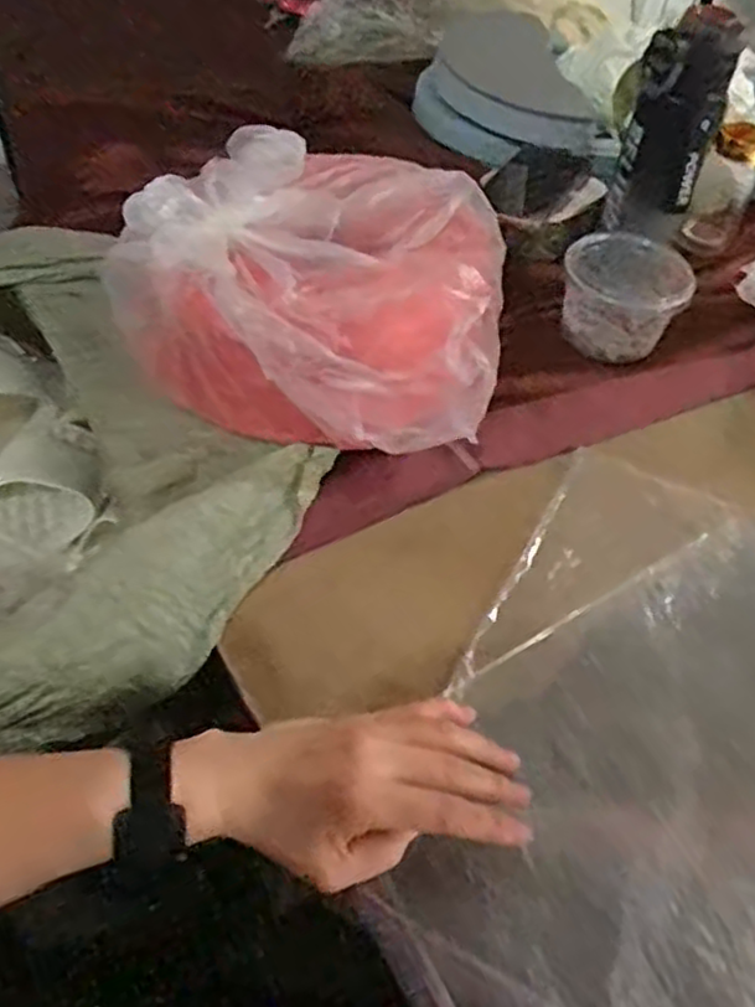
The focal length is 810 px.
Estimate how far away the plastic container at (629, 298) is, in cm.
76.3
